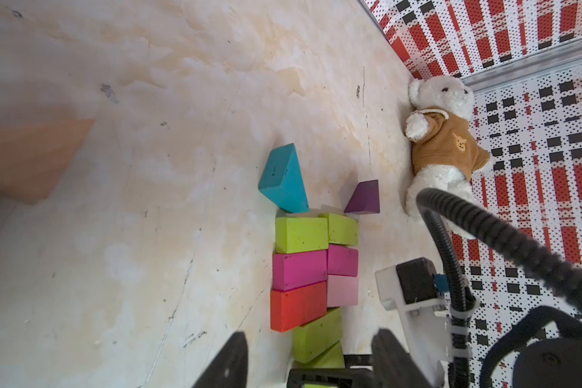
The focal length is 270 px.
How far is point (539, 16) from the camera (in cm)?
50.8
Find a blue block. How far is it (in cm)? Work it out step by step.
Location: (280, 185)
Opposite edges: (258, 187), (301, 177)
Size in the image = √((301 - 258)² + (187 - 177)²) = 44 px
Real size ≈ 3.8 cm
Distance = focal length · real size / size in the image = 270 · 3.8 / 44 = 23.3 cm
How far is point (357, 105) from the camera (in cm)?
38.9
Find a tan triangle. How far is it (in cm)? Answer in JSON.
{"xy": [15, 160], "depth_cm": 10.5}
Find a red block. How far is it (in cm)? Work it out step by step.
Location: (299, 306)
Opposite edges: (295, 289), (302, 324)
Size in the image = √((302 - 295)² + (324 - 289)²) = 36 px
Real size ≈ 3.0 cm
Distance = focal length · real size / size in the image = 270 · 3.0 / 36 = 22.5 cm
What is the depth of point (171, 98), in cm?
18.4
